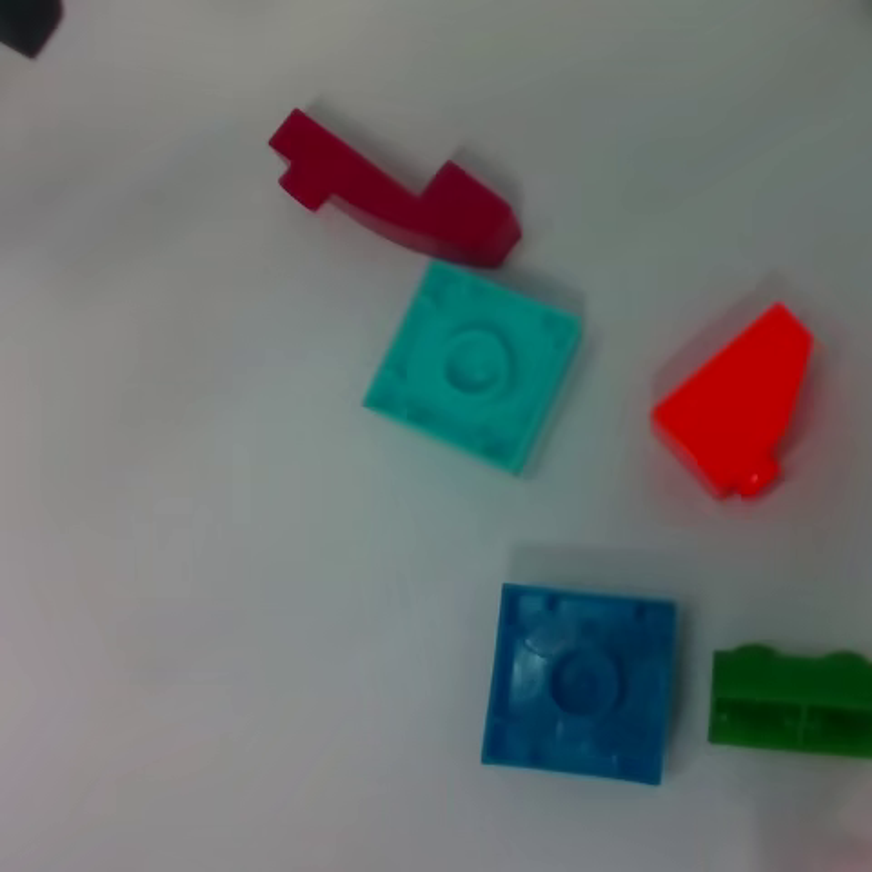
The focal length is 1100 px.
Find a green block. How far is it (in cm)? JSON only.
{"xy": [805, 702], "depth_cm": 18.6}
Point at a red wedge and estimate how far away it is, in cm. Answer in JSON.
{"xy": [738, 404], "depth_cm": 19.7}
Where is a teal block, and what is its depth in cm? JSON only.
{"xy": [475, 364], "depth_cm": 20.7}
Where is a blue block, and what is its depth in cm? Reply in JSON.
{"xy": [582, 683], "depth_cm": 19.4}
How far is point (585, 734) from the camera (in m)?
0.19
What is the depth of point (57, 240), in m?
0.23
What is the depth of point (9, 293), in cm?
22.8
